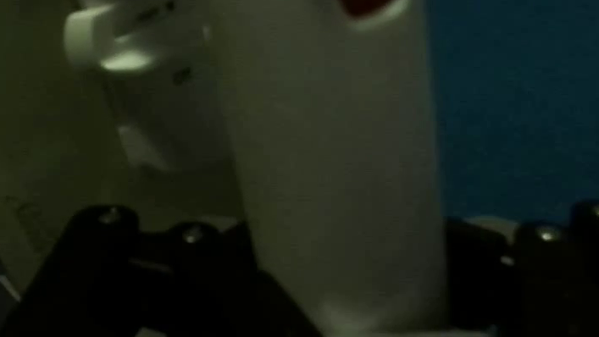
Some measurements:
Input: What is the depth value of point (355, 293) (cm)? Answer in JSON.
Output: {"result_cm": 9.7}
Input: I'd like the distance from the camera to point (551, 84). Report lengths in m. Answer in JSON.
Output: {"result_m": 0.258}
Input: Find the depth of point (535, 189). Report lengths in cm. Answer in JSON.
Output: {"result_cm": 22.7}
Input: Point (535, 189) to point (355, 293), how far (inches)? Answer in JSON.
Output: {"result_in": 5.8}
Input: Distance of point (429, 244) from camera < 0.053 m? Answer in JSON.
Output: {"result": false}
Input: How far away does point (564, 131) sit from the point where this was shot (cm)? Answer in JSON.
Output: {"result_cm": 24.2}
